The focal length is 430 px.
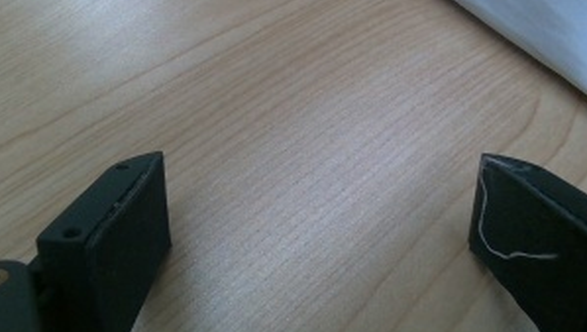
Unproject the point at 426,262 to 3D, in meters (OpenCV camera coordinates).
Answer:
(0.031, 0.023, 0.102)

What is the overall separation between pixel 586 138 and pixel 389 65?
5.7cm

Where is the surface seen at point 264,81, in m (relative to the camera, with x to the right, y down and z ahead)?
(-0.009, -0.025, 0.126)

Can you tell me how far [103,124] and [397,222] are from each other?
8.4cm

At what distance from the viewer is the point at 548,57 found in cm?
12.6

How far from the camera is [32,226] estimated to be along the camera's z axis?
0.104 meters

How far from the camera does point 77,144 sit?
115 mm

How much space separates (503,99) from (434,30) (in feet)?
0.103

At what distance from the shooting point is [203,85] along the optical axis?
125 mm

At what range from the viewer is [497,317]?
9.7 cm

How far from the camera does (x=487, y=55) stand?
13.2 cm

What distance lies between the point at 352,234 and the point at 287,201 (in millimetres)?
18

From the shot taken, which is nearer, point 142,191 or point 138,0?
point 142,191

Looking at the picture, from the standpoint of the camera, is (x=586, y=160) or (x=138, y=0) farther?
(x=138, y=0)

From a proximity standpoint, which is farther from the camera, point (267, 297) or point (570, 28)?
point (570, 28)

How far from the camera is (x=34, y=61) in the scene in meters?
0.129

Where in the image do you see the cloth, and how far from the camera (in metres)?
(574, 8), 0.118 metres

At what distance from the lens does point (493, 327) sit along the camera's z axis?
96 mm
